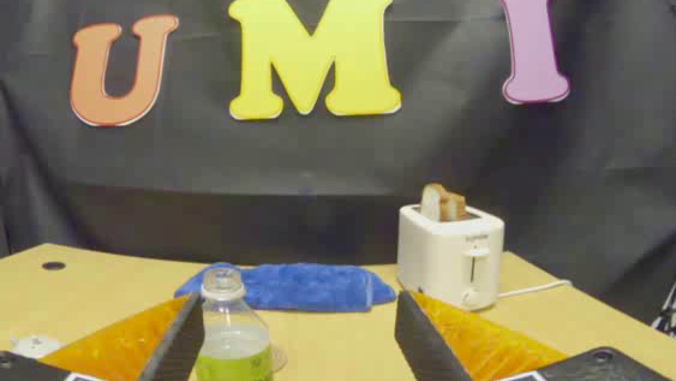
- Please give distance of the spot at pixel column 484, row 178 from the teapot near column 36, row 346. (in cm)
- My estimate is 78 centimeters.
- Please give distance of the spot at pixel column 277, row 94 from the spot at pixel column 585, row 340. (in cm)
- My estimate is 74 centimeters.
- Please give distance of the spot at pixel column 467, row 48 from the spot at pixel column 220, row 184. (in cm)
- My estimate is 59 centimeters.
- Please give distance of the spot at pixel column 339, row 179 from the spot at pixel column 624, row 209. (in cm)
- My estimate is 65 centimeters.
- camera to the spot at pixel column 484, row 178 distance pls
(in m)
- Close to 0.73 meters.
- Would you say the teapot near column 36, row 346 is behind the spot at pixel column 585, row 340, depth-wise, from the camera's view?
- no
